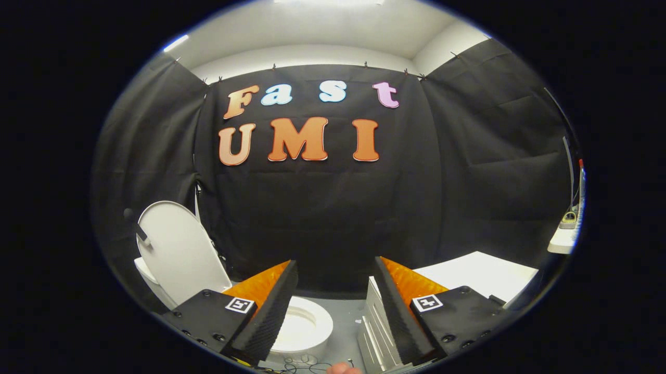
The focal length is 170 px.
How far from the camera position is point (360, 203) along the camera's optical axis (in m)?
1.148

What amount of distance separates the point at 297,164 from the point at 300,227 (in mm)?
521

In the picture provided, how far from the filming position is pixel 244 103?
111.1cm

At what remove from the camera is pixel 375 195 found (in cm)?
114.6

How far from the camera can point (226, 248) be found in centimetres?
126.9

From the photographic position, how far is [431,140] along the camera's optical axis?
3.754 feet

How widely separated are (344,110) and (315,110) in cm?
22.2

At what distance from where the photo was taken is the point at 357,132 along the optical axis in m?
1.130

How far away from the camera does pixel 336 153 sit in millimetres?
1134

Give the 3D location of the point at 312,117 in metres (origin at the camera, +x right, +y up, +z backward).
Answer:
(-0.186, 0.608, -1.120)

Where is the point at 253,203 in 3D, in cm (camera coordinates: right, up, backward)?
(-64.4, -12.1, -116.8)

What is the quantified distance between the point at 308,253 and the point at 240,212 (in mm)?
667

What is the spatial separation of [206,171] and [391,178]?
1.559m

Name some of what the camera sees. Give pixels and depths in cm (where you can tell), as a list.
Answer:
- black cloth wall (322, 218): 115.7 cm
- white cabinet (481, 275)
- toilet seat (307, 324)
- grey floor (343, 332)
- toilet lid (174, 249)

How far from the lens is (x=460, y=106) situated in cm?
90.8
